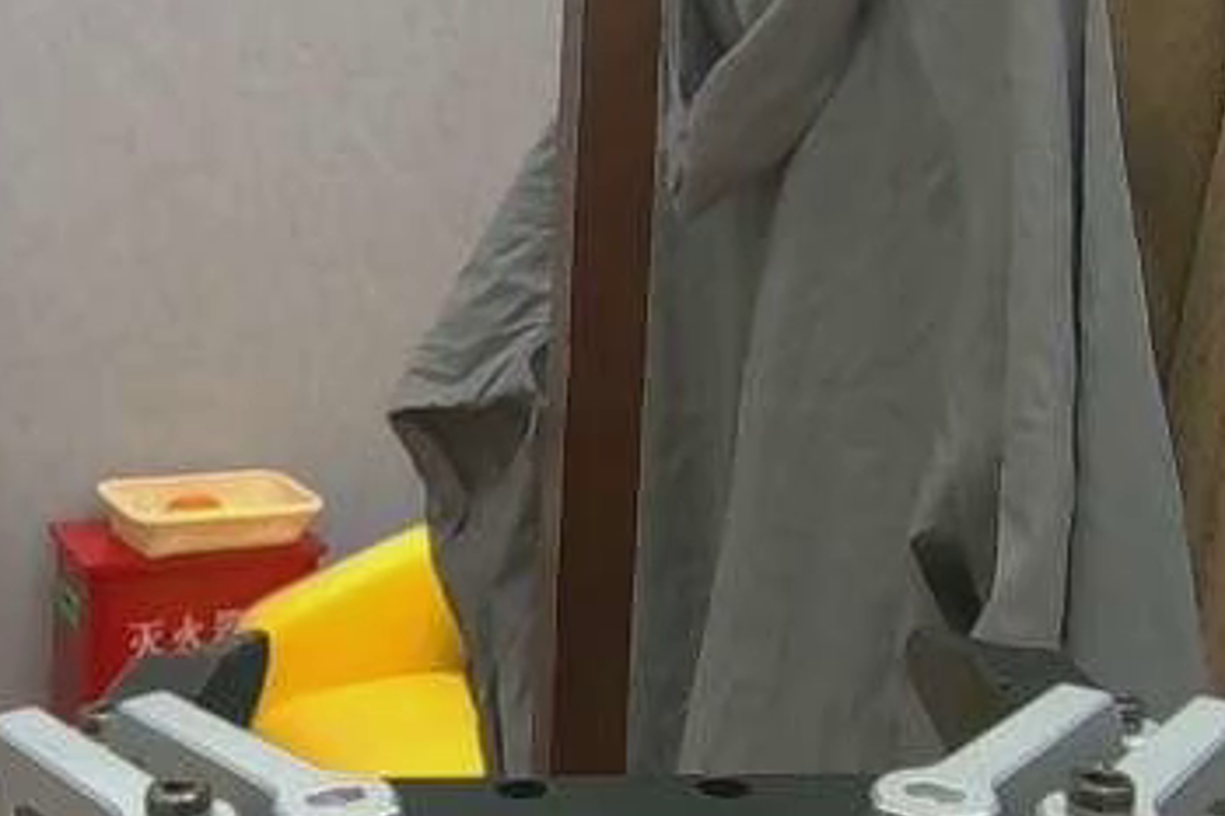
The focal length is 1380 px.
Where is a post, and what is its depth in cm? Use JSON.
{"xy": [610, 365], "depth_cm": 56.7}
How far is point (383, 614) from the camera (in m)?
1.866
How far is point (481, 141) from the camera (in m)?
2.281
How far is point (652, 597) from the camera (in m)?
0.610
